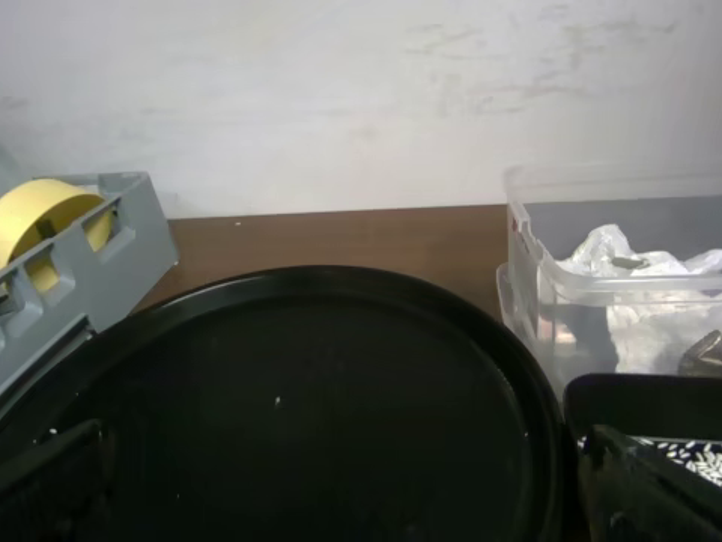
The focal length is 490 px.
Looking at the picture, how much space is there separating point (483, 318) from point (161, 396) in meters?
0.244

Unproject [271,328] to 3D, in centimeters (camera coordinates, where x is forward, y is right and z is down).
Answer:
(41.5, -7.7, 4.9)

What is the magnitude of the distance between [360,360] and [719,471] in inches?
8.74

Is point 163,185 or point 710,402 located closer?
point 710,402

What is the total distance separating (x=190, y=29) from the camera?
21.32 inches

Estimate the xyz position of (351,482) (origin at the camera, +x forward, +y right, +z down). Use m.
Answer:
(0.278, -0.006, 0.120)

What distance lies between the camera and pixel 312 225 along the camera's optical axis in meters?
0.604

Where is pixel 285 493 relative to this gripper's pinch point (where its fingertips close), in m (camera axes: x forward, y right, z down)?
(0.181, -0.040, 0.092)

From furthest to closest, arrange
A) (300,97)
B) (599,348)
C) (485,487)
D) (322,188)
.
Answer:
1. (322,188)
2. (300,97)
3. (599,348)
4. (485,487)

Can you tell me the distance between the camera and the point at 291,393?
0.345 m

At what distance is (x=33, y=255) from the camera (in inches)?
14.17

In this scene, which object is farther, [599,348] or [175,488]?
[599,348]

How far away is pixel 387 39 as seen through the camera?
52.7cm

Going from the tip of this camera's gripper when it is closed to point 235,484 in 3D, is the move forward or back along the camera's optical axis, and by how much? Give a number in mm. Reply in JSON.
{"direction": "forward", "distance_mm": 189}

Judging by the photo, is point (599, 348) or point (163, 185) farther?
point (163, 185)

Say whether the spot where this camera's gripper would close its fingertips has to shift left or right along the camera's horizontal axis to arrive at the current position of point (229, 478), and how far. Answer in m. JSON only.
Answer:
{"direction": "left", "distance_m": 0.075}

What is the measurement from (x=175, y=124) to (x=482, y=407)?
1.635 feet

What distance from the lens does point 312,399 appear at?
13.28 inches

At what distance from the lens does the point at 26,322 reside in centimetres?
35.1

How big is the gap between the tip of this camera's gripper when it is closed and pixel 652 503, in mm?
51

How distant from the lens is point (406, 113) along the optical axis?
0.563 metres

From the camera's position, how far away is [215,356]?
0.389 metres

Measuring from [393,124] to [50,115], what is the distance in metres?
0.440

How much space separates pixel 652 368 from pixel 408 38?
39.9 cm

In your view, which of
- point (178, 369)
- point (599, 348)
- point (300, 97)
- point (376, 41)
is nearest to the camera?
point (599, 348)

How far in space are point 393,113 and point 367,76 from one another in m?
0.051

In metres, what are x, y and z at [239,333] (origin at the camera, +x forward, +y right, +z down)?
(0.412, -0.103, 0.053)
